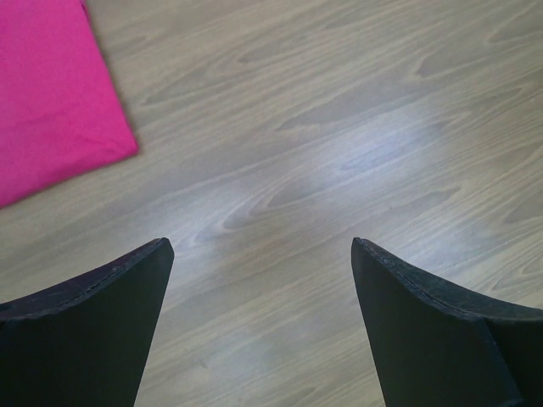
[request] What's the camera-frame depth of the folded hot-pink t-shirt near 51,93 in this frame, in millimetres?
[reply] 352 millimetres
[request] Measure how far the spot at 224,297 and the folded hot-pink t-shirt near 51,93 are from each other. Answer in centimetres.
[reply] 28.9 centimetres
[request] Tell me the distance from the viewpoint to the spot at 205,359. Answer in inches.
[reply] 14.6 inches
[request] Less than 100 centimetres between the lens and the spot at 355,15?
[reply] Yes
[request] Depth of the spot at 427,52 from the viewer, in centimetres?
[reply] 41.1 centimetres
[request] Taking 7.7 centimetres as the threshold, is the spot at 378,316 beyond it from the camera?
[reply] Yes
